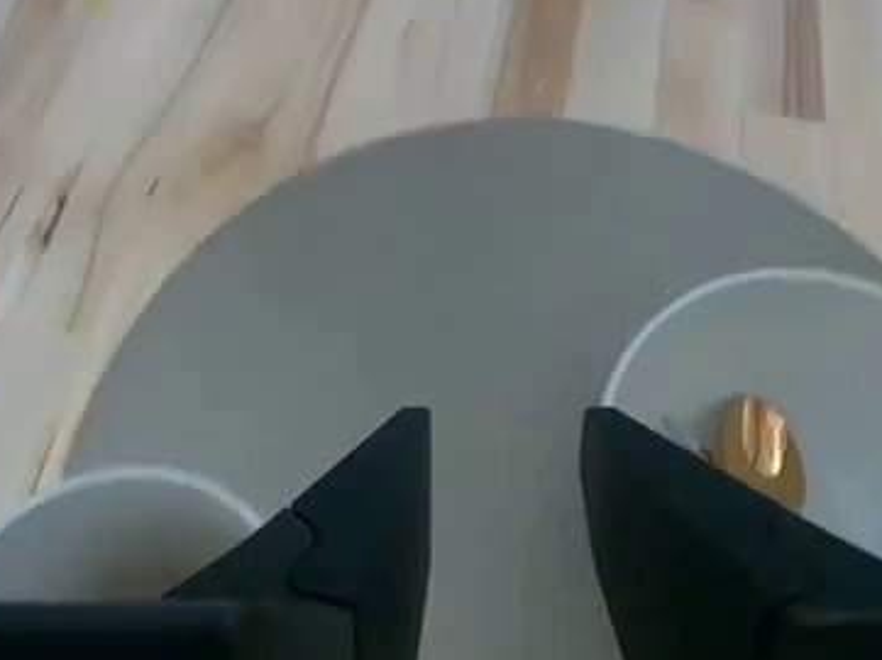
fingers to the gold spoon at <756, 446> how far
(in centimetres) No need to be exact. That's about 21 cm.
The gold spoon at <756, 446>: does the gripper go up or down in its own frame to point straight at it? Move down.
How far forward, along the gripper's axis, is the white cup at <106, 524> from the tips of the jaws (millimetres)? 65 mm or so.
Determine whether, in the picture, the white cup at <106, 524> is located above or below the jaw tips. The white cup at <106, 524> appears below the jaw tips in the picture.
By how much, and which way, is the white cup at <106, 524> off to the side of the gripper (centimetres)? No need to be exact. 9 cm to the left.
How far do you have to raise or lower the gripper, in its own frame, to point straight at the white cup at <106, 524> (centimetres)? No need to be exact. It's 6 cm down.
